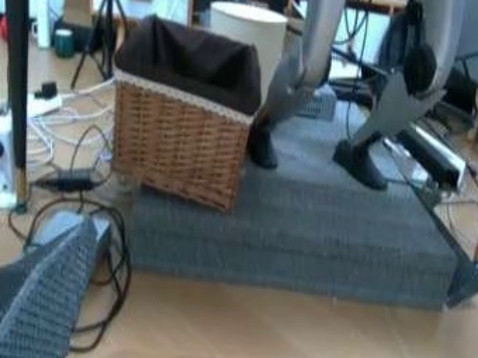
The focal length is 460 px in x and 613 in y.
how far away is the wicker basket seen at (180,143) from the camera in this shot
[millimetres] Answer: roughly 1009 millimetres
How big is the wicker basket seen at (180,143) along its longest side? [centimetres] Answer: roughly 28.2 centimetres
